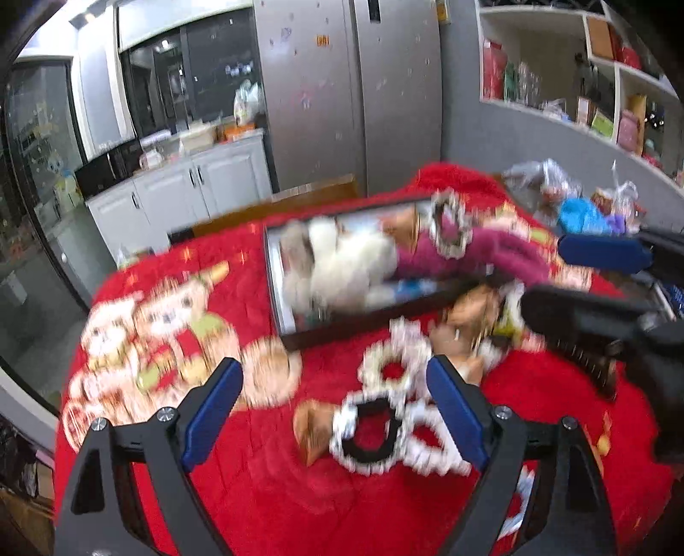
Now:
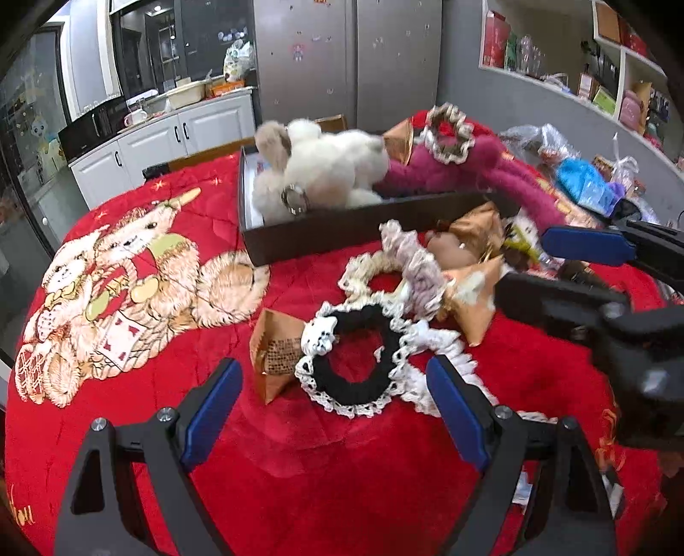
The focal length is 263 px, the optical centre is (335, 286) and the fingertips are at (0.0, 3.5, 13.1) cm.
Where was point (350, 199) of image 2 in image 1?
[365, 304]
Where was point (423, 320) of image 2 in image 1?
[421, 402]
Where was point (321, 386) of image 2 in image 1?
[346, 451]
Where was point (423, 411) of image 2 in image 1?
[417, 470]
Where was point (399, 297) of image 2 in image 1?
[403, 387]
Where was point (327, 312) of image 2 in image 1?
[350, 405]
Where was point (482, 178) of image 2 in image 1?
[480, 262]
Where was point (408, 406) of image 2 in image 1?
[408, 468]
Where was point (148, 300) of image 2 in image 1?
[197, 378]
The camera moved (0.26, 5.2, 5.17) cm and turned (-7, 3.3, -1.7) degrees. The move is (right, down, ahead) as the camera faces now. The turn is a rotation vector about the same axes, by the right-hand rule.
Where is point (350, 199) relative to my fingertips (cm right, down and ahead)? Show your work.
Same point in image 1: (365, 304)
Lens distortion: small
Without the rotation = (365, 304) rotated by (7, -3.3, 1.7) degrees = (350, 272)
Shift in y = 272 - 199 = 73 px
Pixels from centre = 272 - 286 = -14 px
Depth = (focal length × move down - pixels from centre × move ahead) / shift = (263 × 5.2 - (-14) × 5.17) / 73 = (1367.6 - (-72.38)) / 73 = 1439.98 / 73 = 19.7 cm
Right of the camera ≈ 1.2 cm
Down from the camera ≈ -6.7 cm
Offset = (right, down, depth) - fingertips = (1.2, -6.7, 19.7) - (0.0, 3.5, 13.1) = (1.2, -10.2, 6.6) cm
Between the fingers? no
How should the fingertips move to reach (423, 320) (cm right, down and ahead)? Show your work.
Same point in image 1: (421, 402)
Lens distortion: too large to triangulate
Estimated depth ≈ 15.5 cm
Right of the camera ≈ 5.5 cm
Down from the camera ≈ 2.1 cm
Offset = (right, down, depth) - fingertips = (5.5, 2.1, 15.5) - (0.0, 3.5, 13.1) = (5.5, -1.4, 2.4) cm
Between the fingers? no
